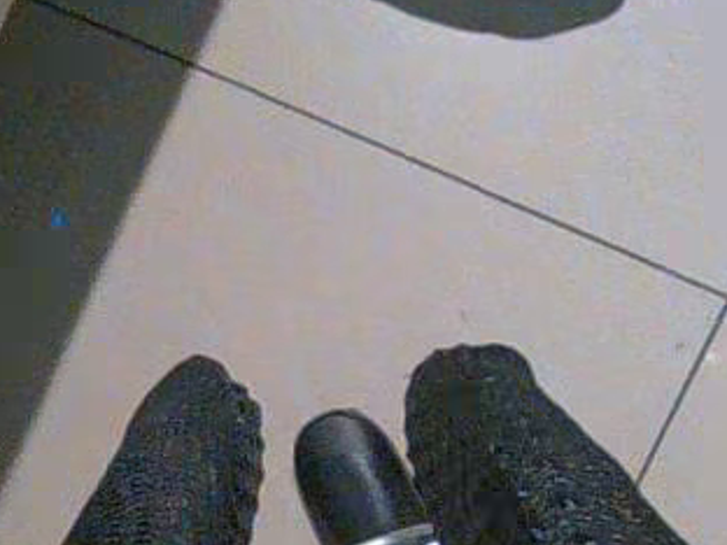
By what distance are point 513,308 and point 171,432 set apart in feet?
1.80

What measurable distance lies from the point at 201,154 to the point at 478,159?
0.595 feet

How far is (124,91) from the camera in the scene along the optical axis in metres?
0.64

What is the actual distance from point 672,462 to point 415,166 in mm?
247

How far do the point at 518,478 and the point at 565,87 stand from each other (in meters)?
0.58

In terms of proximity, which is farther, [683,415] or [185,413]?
[683,415]

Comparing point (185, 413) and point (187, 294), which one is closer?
point (185, 413)

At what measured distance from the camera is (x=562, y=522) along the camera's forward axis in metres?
0.07

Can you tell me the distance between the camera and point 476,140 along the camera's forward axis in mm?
627

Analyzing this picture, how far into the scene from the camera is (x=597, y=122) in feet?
2.05

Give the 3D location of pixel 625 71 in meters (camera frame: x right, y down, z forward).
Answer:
(0.162, -0.125, 0.625)

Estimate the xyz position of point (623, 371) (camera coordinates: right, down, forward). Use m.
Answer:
(0.162, 0.063, 0.614)

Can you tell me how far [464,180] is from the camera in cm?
62.6

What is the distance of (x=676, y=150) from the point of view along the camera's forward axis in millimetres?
622

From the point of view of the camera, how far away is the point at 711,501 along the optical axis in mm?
606

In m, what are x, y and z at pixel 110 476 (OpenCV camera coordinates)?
(-0.021, 0.017, 0.077)

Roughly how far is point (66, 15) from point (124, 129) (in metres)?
0.09

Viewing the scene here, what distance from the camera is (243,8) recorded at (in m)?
0.64

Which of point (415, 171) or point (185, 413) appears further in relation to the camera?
point (415, 171)

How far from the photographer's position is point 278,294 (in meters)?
0.63
